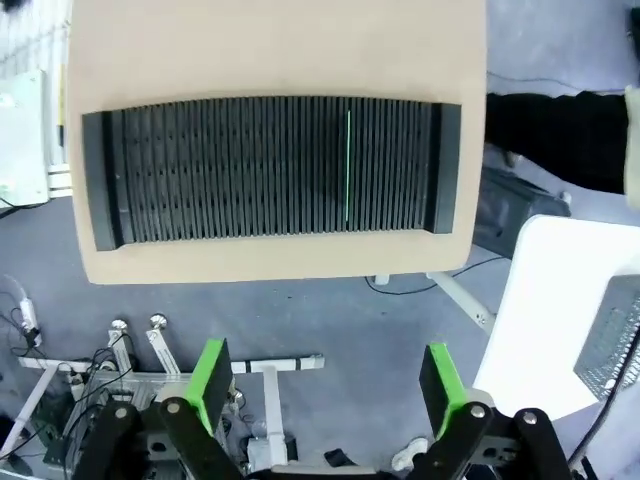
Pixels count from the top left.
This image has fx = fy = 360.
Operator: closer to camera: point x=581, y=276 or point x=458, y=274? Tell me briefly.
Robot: Point x=581, y=276, it seems.
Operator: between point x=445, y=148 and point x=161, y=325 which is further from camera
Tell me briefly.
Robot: Point x=161, y=325.
